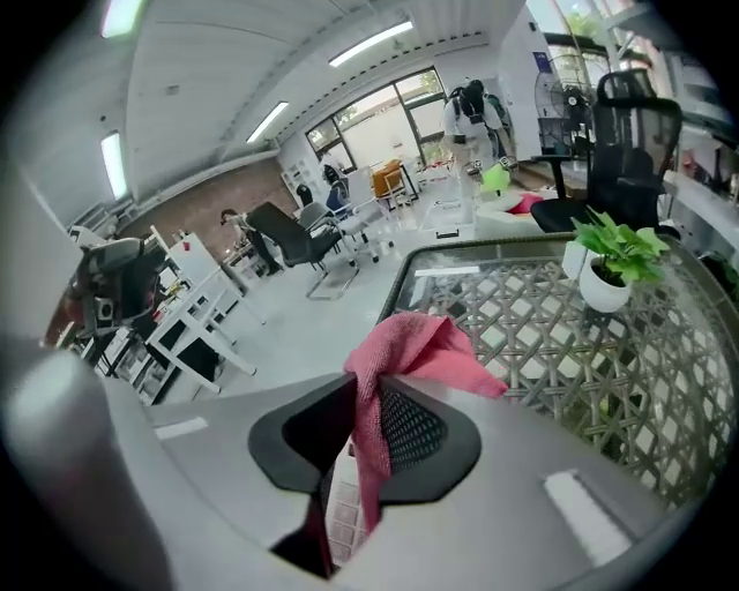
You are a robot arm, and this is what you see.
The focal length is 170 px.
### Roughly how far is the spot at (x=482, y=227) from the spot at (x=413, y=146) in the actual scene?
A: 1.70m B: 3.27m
B

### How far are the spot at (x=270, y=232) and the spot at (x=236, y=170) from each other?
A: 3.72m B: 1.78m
A

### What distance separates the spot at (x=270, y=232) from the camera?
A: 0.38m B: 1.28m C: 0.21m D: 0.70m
B

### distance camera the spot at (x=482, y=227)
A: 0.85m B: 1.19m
B

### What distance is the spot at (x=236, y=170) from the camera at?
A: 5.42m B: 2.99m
B

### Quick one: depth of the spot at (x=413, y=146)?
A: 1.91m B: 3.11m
B

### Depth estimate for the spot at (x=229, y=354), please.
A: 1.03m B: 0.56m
A

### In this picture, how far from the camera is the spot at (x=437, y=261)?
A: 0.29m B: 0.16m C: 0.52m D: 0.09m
A

